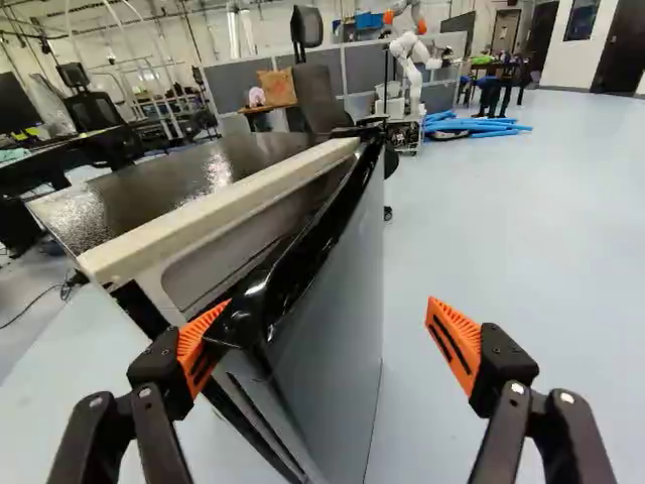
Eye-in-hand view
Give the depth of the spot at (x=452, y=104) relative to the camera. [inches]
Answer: 142.1 in
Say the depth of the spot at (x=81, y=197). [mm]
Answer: 343 mm
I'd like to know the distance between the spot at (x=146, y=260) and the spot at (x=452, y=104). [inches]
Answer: 178.1 in
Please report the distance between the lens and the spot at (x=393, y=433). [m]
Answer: 0.717 m
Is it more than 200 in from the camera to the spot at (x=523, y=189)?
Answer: No
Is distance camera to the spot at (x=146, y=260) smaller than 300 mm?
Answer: Yes
